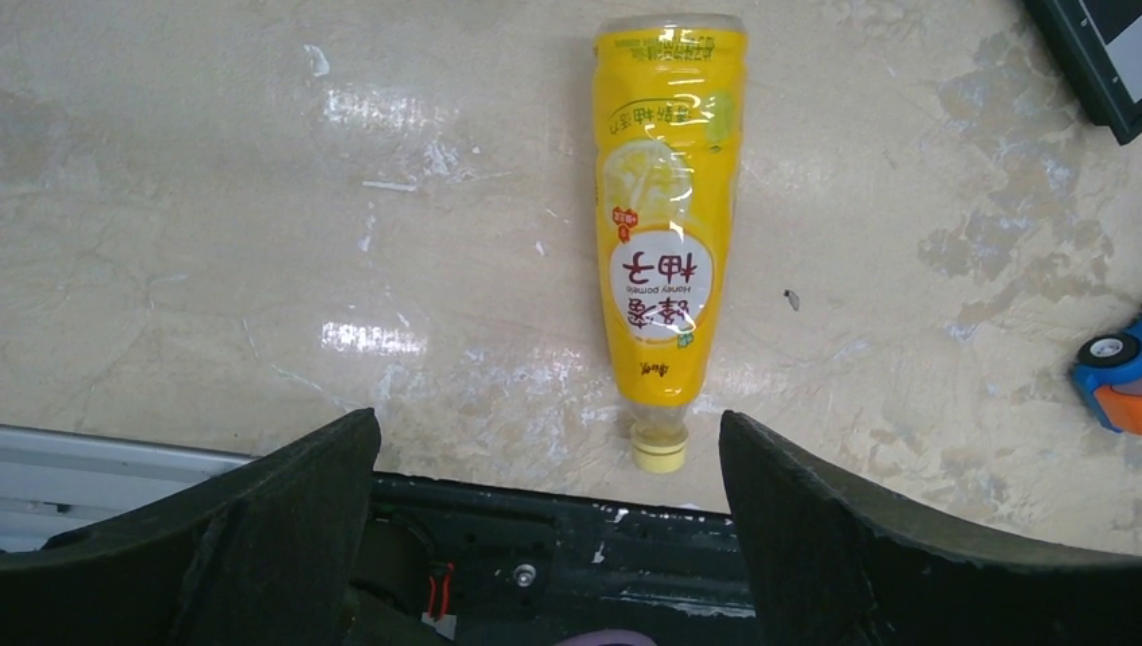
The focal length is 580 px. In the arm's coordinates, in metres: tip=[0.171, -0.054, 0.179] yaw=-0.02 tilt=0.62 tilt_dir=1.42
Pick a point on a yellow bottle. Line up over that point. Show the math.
Yellow bottle: at (668, 229)
Spot straight below the gripper: (532, 300)
Gap right in the picture ≈ 0.056 m
Gap up in the picture ≈ 0.043 m
Picture right, in the arm's axes = (cos(yaw), sin(yaw)) = (cos(-0.02), sin(-0.02)) = (1.000, -0.020)
Picture up, in the arm's axes = (-sin(yaw), cos(yaw)) = (0.020, 1.000)
Move = gap right * picture right + gap up * picture up = 0.056 * (1.000, -0.020) + 0.043 * (0.020, 1.000) = (0.057, 0.042) m
New position = tip + move = (0.171, -0.054) + (0.057, 0.042) = (0.228, -0.012) m
Length of the move = sqrt(0.057^2 + 0.042^2) = 0.071 m
Lined up already (within 0.02 m)? 0.071 >= 0.02, so no
